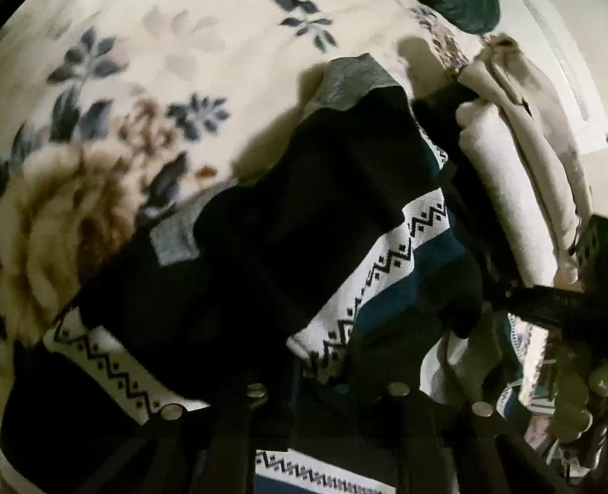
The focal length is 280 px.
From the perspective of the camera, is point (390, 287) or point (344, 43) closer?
point (390, 287)

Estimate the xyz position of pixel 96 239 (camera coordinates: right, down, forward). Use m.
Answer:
(-0.102, -0.005, 0.107)

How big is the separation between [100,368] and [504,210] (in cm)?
34.1

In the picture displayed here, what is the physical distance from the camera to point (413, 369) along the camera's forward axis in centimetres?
15.1

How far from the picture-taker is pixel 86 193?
0.10 meters

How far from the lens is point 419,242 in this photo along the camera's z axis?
157 mm

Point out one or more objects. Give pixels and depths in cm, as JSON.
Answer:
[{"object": "floral blanket", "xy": [108, 108], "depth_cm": 10.9}]

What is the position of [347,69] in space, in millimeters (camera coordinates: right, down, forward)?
(27, -118, 154)

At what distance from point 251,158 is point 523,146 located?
10.15 inches

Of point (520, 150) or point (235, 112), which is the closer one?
point (235, 112)

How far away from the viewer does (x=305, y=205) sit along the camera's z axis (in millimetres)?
133

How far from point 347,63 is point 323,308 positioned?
0.519 feet

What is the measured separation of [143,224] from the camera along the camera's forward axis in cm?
12.1

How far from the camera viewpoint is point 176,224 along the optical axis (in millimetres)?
117

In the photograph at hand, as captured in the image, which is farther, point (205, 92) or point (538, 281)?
point (538, 281)

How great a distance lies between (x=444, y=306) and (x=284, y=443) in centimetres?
14.6

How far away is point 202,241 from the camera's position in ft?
0.40

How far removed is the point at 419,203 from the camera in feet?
0.52
